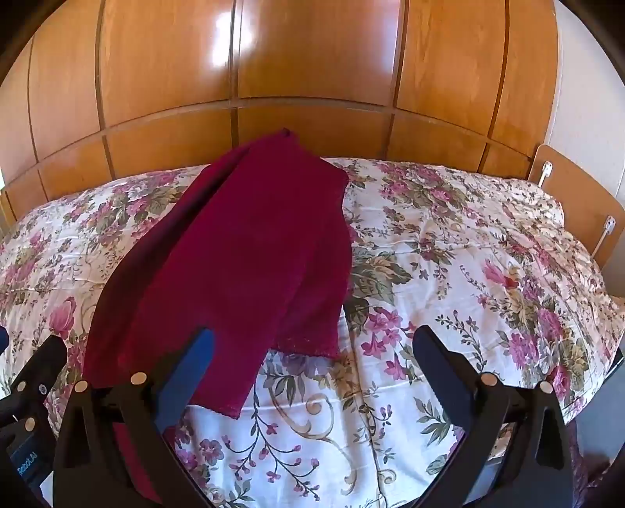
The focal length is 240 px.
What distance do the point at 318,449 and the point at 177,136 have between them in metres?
0.661

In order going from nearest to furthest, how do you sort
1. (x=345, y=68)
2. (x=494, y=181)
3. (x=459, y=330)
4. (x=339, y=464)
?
(x=339, y=464) → (x=459, y=330) → (x=345, y=68) → (x=494, y=181)

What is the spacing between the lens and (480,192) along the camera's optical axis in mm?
508

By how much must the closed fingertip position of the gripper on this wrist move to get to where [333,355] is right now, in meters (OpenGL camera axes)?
(0.015, -0.036, -0.047)

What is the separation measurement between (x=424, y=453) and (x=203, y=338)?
18.4cm

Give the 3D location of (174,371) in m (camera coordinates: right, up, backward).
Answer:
(-0.048, -0.039, -0.067)

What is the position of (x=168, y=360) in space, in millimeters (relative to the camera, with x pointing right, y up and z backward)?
(-53, -37, -72)

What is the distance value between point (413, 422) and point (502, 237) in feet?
1.316

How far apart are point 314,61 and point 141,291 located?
559 mm

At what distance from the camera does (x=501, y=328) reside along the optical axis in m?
0.203

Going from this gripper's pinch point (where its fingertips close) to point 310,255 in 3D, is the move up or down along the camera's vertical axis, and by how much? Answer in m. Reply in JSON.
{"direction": "up", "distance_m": 0.041}

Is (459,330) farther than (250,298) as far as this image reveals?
Yes

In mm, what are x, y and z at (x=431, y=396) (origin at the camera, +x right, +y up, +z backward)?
(100, -113, -159)

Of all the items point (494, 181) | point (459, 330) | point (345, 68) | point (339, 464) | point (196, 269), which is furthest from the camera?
point (494, 181)

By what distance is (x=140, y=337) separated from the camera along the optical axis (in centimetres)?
12.8

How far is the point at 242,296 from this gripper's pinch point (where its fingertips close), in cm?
6.8

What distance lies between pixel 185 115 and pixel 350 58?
0.415m

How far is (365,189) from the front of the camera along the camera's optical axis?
41.1 cm

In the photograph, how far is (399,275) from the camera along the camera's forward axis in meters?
0.259

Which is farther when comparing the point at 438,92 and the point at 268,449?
the point at 438,92

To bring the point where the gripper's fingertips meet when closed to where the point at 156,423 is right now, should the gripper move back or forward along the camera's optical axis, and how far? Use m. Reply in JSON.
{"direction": "back", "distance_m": 0.081}

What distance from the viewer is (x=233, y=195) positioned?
231mm

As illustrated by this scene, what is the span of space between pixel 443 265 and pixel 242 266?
24.3cm

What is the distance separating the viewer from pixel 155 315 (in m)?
0.139

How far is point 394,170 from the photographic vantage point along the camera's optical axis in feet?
1.629

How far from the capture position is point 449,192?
464 mm

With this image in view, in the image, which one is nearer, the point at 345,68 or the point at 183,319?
the point at 183,319
